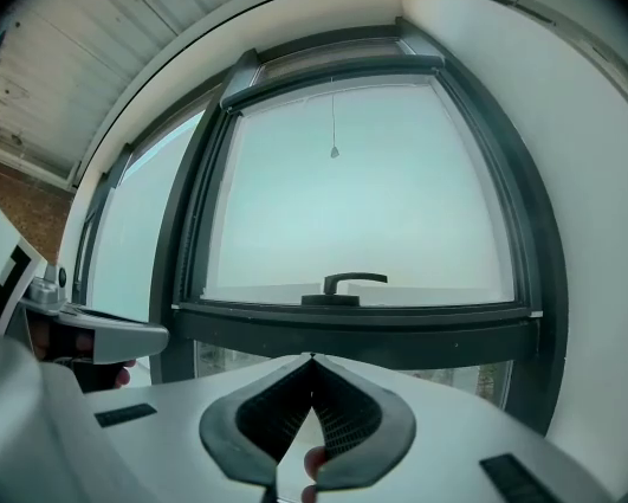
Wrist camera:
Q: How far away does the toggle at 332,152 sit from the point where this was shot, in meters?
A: 0.47
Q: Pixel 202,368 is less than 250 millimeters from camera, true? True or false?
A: False.
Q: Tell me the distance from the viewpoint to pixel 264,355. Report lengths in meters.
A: 0.31
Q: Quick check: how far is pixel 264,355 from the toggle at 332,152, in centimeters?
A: 53
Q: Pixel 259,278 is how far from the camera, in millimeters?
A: 428
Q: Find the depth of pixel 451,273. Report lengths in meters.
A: 0.31
